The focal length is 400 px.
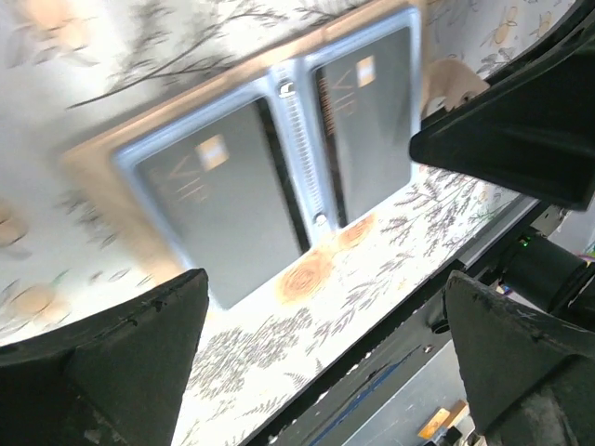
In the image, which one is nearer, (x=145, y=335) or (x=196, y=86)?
(x=145, y=335)

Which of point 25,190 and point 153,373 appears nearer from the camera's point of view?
point 153,373

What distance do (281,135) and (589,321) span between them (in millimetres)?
318

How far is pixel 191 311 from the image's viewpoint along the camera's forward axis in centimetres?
13.3

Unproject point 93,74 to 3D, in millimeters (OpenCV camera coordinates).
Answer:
(-59, -43, 121)

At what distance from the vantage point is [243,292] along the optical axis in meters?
0.19

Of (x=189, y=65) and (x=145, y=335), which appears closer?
(x=145, y=335)

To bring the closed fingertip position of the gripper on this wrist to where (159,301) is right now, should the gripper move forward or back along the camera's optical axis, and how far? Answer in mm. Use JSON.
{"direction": "back", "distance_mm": 39}

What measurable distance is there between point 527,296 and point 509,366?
0.34m

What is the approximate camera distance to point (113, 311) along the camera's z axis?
0.10 metres

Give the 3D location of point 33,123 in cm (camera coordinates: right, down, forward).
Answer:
(-7.5, -2.8, 11.9)

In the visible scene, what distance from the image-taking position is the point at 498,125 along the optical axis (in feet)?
0.55

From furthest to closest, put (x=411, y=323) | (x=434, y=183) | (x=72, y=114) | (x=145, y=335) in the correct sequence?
(x=411, y=323)
(x=434, y=183)
(x=72, y=114)
(x=145, y=335)

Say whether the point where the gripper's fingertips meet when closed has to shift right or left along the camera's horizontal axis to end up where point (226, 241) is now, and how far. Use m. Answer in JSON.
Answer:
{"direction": "left", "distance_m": 0.039}

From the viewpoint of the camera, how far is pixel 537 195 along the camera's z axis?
6.55 inches

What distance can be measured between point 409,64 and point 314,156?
0.06 metres

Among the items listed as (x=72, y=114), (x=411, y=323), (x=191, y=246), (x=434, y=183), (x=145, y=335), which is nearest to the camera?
(x=145, y=335)

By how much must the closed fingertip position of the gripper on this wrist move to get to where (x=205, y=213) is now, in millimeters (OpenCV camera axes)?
(-45, -24, 11)

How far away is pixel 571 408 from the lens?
6.6 cm

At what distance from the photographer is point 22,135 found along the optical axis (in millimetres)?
119

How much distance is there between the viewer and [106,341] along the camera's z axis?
85mm

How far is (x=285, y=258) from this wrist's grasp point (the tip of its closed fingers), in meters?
0.05

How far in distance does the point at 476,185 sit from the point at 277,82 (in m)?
0.20

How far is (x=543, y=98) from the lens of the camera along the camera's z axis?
0.15 meters

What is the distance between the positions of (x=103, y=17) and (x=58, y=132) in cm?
3.6

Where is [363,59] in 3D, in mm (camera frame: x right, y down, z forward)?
(27, -68, 164)

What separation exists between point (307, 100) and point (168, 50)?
5.5cm
